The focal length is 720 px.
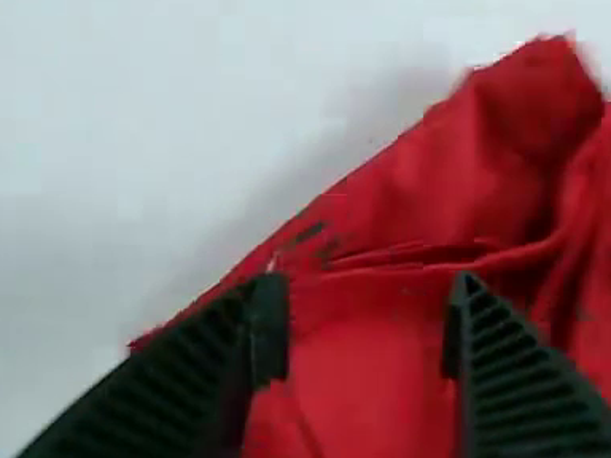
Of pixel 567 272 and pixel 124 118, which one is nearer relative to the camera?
pixel 567 272

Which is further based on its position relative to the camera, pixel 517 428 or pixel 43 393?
pixel 43 393

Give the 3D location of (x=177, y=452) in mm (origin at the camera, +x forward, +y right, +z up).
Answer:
(91, -16, -28)

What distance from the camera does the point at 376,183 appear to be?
19.7 centimetres

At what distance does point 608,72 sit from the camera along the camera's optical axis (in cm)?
21.8

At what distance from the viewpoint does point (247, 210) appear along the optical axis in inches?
9.24

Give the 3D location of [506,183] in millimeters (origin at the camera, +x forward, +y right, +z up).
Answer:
(197, 56, 13)

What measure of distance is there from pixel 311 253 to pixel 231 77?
0.228 feet

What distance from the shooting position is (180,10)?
0.23 meters

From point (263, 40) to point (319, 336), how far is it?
0.315 ft

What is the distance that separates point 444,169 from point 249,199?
7.0 centimetres

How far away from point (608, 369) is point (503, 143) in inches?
2.58

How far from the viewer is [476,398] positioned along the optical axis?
9.7 cm

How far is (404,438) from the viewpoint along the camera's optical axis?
21.1cm

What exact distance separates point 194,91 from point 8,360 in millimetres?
111

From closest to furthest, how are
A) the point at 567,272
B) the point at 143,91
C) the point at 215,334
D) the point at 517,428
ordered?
the point at 517,428 → the point at 215,334 → the point at 567,272 → the point at 143,91

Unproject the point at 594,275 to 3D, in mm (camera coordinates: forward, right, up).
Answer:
(187, 75, -12)

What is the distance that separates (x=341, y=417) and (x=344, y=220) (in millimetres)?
58

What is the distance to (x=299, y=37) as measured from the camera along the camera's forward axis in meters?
0.23

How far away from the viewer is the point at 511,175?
19.7cm

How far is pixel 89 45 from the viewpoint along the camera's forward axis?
0.24 meters

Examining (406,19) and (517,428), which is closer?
(517,428)

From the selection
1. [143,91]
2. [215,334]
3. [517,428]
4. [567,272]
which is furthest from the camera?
[143,91]
